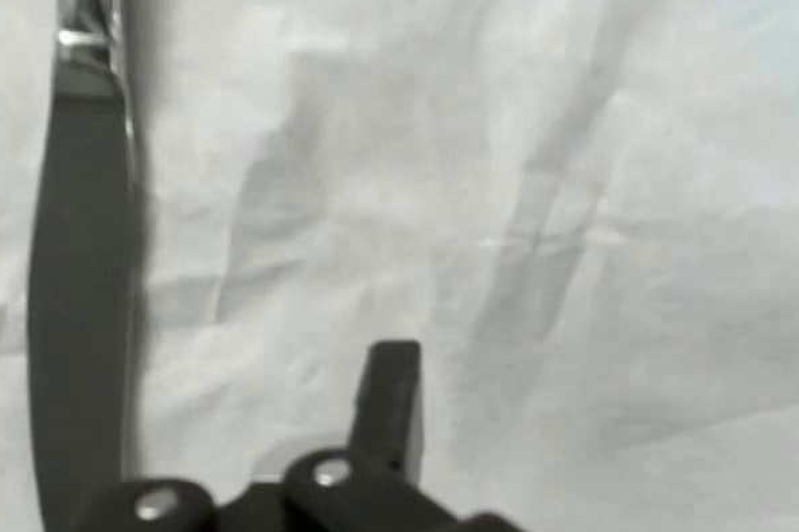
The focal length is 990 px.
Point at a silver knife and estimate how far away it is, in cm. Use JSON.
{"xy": [90, 206], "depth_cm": 18.9}
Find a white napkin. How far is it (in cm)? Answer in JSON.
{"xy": [515, 11], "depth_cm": 17.5}
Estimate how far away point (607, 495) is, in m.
0.196
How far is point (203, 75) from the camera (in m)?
0.183
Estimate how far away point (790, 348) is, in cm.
18.6
